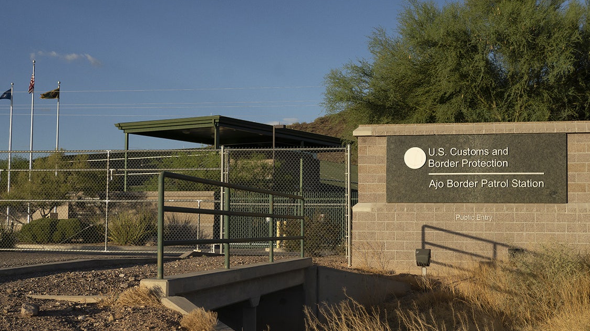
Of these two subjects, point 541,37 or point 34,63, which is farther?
point 34,63

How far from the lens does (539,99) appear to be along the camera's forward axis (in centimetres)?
2050

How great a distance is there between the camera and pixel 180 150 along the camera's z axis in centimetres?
1738

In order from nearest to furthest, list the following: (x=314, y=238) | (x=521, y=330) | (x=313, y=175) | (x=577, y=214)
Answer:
(x=521, y=330), (x=577, y=214), (x=314, y=238), (x=313, y=175)

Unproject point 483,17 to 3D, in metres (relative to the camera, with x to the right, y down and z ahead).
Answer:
(6.29, -4.95, 21.82)

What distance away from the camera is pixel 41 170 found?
18205 mm

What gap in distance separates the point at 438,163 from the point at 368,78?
10477 mm

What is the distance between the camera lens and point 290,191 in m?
23.4

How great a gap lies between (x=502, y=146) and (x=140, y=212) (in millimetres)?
11915

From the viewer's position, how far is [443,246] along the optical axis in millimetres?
13438

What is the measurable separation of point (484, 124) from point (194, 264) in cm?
661

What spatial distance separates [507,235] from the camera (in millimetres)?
13294

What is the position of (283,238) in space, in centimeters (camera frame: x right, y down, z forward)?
(-18, 114, 1008)

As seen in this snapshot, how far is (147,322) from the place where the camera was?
590cm

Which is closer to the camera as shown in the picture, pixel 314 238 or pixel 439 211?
pixel 439 211

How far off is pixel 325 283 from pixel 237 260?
5.61 ft

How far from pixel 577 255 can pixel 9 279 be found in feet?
30.7

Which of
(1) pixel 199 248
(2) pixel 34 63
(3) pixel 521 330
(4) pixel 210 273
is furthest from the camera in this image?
(2) pixel 34 63

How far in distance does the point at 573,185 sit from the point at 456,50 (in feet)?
27.7

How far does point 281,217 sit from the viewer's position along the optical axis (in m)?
10.1

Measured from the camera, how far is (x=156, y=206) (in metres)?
22.2

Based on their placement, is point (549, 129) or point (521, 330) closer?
point (521, 330)

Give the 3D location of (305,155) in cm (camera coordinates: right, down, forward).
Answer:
(46, -46, 2879)
